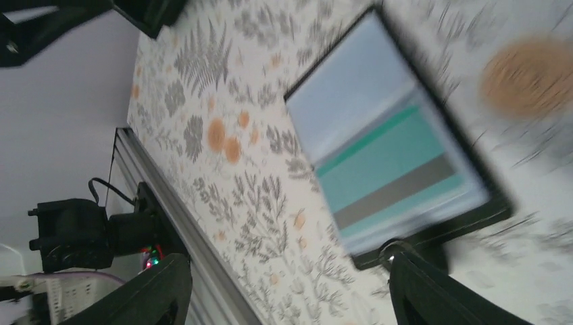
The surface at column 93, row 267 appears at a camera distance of 38.0 centimeters.
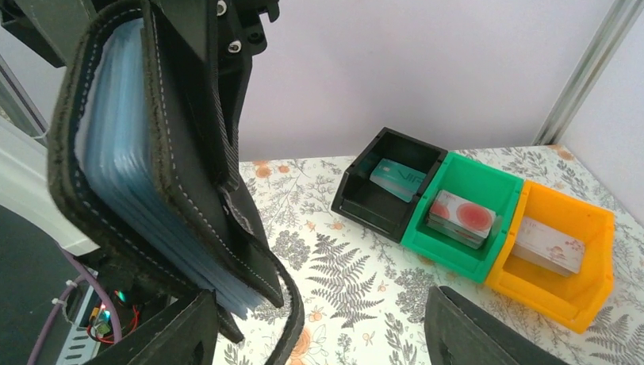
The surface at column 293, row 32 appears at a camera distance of 54.6 centimeters.
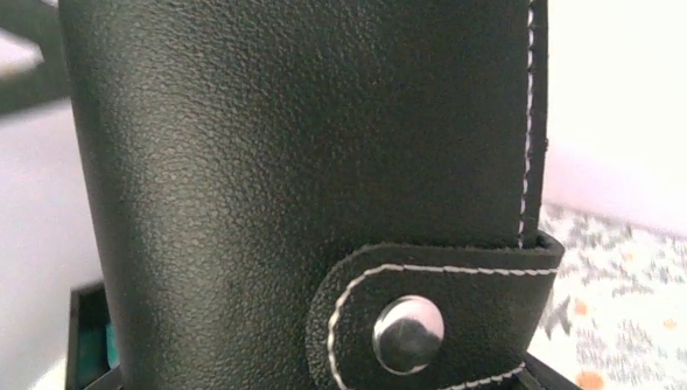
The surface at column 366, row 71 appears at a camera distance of 6.3 centimeters.
